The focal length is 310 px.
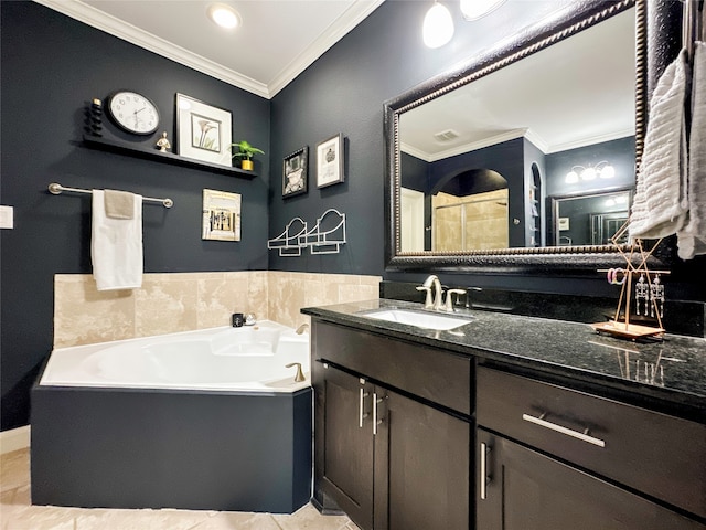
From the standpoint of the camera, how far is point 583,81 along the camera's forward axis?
1.10m

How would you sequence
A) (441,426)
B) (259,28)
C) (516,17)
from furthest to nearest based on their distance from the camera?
(259,28) > (516,17) > (441,426)

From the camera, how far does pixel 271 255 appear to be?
2.83 m

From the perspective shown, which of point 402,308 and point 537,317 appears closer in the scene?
point 537,317

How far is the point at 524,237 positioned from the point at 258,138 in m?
2.43

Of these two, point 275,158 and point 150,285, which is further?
point 275,158

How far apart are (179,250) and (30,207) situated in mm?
825

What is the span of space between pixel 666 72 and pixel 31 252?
294 cm

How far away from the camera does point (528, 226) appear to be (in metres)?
1.23

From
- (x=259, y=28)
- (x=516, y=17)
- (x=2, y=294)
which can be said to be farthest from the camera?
(x=259, y=28)

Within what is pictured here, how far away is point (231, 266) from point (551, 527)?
251 cm

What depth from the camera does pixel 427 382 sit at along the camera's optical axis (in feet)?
2.99

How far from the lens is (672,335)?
895 millimetres

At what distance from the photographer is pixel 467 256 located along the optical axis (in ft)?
4.65

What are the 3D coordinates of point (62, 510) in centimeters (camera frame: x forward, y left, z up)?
(136, 129, -109)

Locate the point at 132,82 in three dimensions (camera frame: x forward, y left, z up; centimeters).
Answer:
(217, 156, 129)

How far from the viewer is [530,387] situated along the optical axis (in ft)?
2.30

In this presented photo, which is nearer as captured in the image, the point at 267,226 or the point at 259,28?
the point at 259,28

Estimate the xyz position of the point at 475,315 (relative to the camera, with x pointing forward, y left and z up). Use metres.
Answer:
(1.28, -0.52, -0.21)

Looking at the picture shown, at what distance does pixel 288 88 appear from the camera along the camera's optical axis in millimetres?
2609

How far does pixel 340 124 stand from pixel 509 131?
118 centimetres

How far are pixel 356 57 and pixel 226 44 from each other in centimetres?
102

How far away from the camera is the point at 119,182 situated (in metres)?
2.12
